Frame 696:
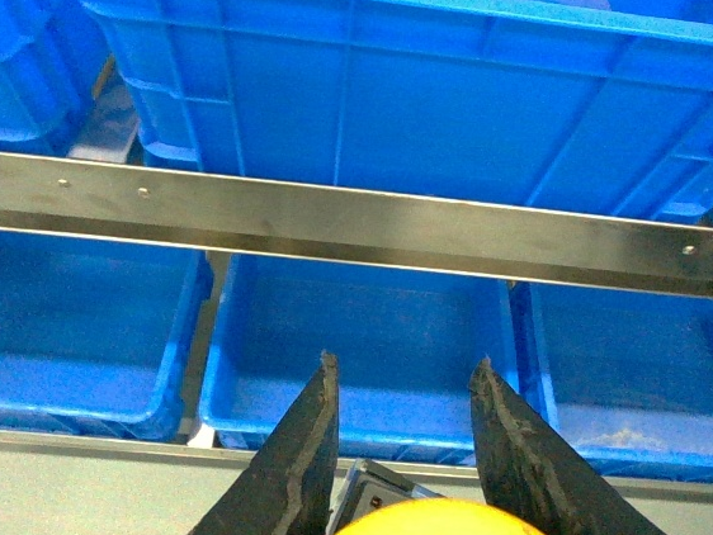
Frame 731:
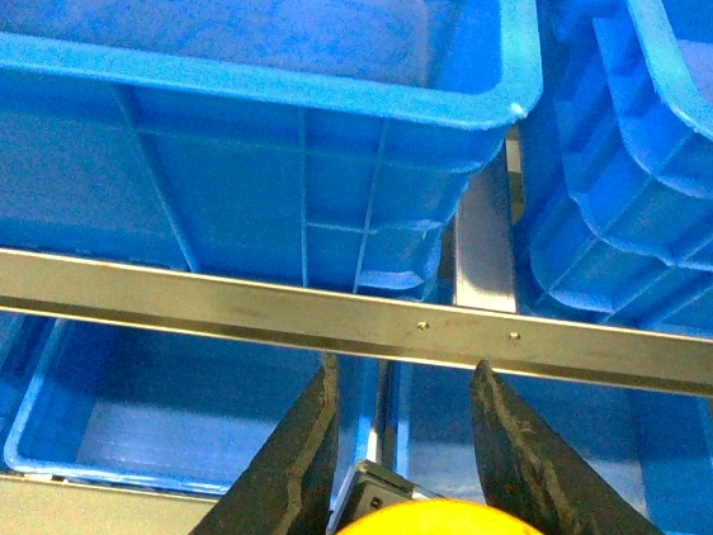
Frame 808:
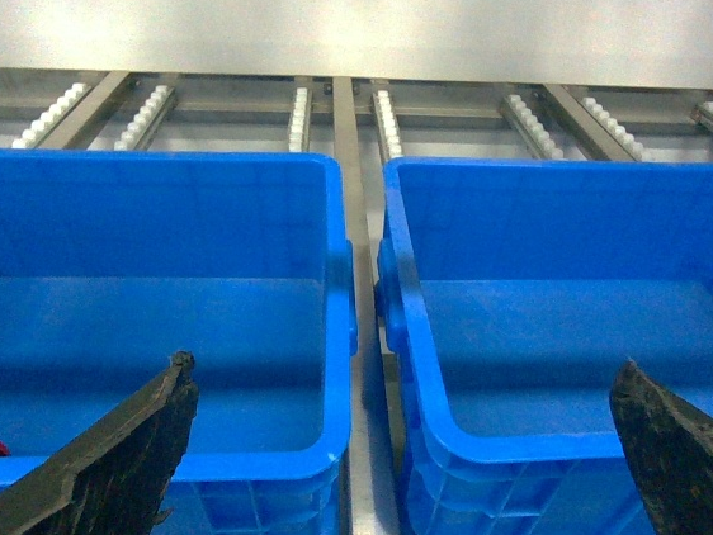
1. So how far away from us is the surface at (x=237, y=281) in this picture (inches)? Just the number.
22.6
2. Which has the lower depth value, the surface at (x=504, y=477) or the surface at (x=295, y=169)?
surface at (x=504, y=477)
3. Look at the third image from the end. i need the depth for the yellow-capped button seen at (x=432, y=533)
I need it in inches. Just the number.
2.4
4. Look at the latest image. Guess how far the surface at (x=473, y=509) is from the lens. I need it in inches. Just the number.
12.3
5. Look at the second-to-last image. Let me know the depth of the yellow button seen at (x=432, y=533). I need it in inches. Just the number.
2.5
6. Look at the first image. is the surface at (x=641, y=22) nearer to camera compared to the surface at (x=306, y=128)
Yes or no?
Yes
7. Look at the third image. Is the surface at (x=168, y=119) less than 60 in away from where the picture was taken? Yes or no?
Yes
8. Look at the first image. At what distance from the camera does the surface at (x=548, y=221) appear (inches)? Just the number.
14.1
